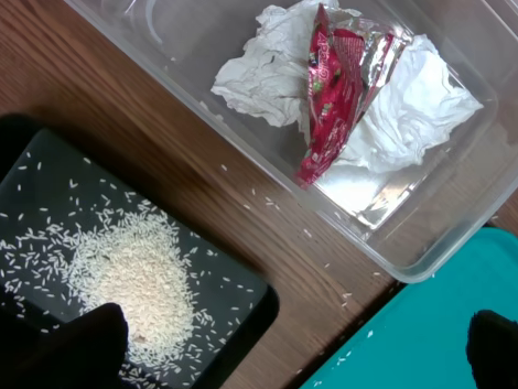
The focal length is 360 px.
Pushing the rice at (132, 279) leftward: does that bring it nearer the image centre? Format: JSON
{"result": "no"}

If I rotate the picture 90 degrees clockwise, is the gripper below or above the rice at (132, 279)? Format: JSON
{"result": "below"}

